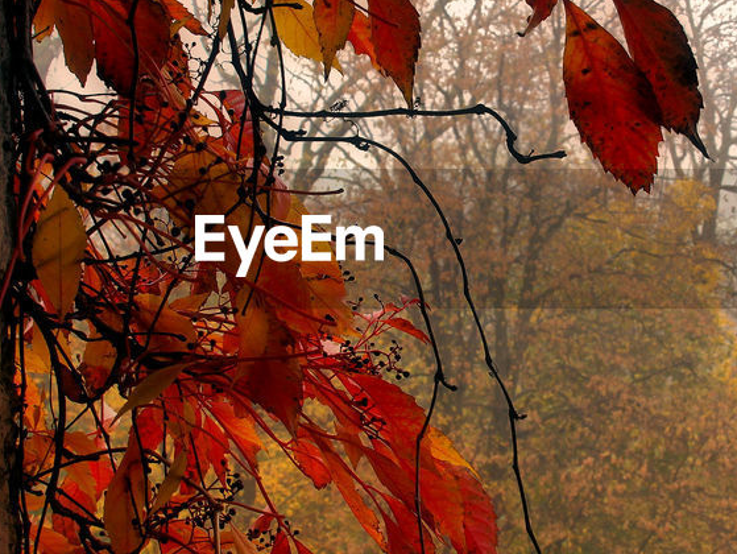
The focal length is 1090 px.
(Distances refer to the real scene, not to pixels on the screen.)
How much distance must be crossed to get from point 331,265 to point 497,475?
318 inches

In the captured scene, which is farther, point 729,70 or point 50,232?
point 729,70

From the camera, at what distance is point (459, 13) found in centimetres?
812

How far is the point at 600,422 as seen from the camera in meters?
8.38

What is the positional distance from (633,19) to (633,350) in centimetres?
813

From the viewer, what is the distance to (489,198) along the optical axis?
8.29m

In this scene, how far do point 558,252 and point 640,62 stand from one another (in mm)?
7967

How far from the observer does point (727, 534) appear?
27.8 feet

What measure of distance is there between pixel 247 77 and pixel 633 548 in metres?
8.46

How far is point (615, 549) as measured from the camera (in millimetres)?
8486

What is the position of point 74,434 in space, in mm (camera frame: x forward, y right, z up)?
(732, -194, -104)

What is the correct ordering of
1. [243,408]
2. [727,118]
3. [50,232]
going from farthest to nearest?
[727,118] > [243,408] > [50,232]

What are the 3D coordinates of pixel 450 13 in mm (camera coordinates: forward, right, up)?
(8021, 613, 1960)

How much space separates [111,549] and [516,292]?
8.01m

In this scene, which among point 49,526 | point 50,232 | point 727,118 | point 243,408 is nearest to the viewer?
point 50,232

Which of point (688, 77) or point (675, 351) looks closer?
point (688, 77)

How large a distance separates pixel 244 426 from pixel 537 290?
7.83 metres

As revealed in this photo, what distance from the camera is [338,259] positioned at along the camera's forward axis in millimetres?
647

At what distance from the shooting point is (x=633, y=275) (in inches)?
331

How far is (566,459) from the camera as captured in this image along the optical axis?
842 cm

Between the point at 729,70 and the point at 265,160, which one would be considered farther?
the point at 729,70

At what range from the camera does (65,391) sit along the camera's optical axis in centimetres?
67

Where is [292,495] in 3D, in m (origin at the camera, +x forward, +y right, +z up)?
(7.63, -0.52, -1.51)
